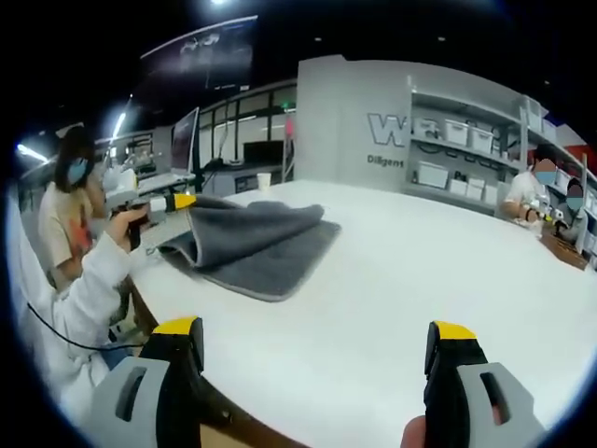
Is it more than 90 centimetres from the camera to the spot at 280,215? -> No
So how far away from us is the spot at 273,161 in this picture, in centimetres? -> About 323.1 centimetres
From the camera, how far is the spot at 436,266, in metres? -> About 0.345 metres
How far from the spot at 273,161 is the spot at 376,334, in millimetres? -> About 3388 millimetres
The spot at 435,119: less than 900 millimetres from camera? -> No
